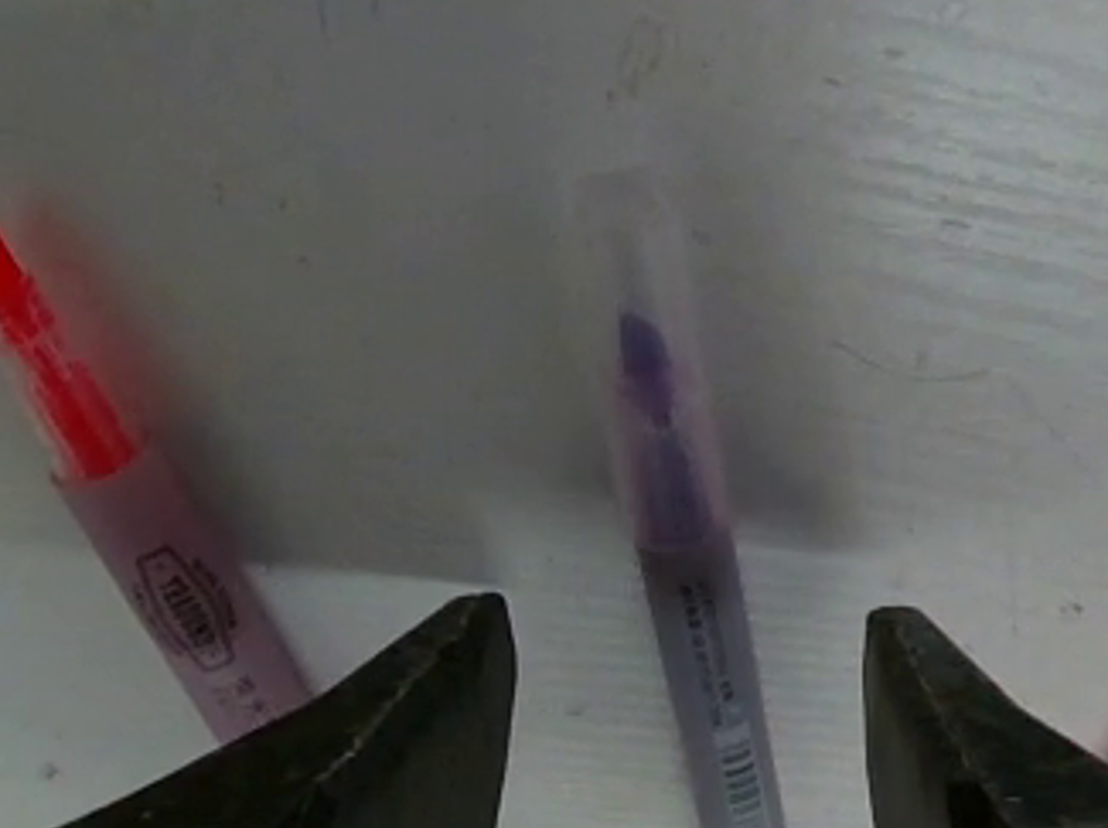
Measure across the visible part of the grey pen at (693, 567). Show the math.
Real size: about 1.1 cm
Endpoints: (641, 577), (735, 560)
Size in pixels = sqrt((735 - 641)^2 + (577 - 560)^2) = 96 px
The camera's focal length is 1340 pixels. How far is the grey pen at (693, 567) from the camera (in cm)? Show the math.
Distance from the camera = focal length * real size / size in pixels = 1340 * 1.1 / 96 = 15.4 cm
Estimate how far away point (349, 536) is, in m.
0.153
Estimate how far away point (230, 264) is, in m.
0.132
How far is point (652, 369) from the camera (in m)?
0.142
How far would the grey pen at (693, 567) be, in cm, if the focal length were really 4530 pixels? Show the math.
Distance from the camera = focal length * real size / size in pixels = 4530 * 1.1 / 96 = 51.9 cm
